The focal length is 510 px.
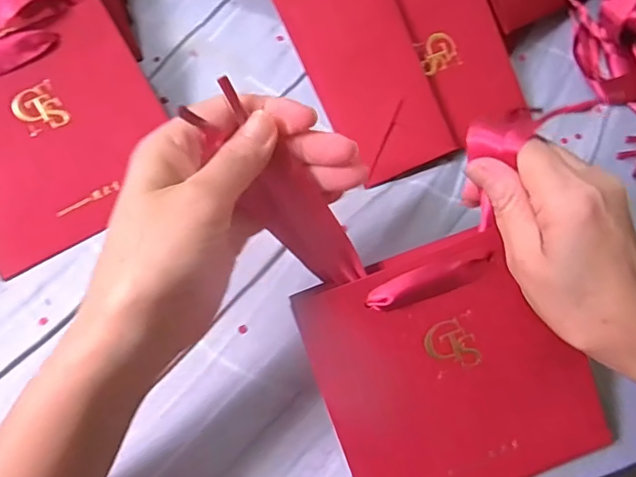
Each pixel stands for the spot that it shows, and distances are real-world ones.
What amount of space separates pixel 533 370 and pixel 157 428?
0.208 meters

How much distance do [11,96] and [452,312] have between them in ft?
0.999

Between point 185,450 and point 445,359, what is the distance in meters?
0.152

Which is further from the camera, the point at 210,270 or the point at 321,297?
the point at 321,297

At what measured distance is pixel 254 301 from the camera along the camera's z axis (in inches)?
12.49

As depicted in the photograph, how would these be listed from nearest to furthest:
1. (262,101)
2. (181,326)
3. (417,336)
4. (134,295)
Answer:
(134,295) < (181,326) < (262,101) < (417,336)

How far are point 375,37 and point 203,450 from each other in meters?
0.285

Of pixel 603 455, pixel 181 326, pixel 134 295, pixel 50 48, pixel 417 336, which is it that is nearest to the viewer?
pixel 134 295

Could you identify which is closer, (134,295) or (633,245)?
(134,295)

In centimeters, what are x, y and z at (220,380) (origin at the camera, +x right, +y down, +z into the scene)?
(-5.7, 8.4, 29.9)

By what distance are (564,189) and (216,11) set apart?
32.0 centimetres

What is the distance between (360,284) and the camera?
0.247 m

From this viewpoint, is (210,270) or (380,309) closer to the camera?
(210,270)

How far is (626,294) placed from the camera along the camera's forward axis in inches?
8.52

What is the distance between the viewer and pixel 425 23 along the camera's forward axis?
0.363 m

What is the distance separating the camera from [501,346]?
0.261m

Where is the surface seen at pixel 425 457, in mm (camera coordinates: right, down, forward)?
(57, 116, 267)

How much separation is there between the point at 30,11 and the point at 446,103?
29.1 centimetres

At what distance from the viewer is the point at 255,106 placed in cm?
22.9

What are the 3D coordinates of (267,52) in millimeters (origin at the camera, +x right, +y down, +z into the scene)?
(-39, -146, 398)

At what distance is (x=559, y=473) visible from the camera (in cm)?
28.7

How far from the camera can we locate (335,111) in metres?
0.353

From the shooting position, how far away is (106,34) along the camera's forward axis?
0.343 meters
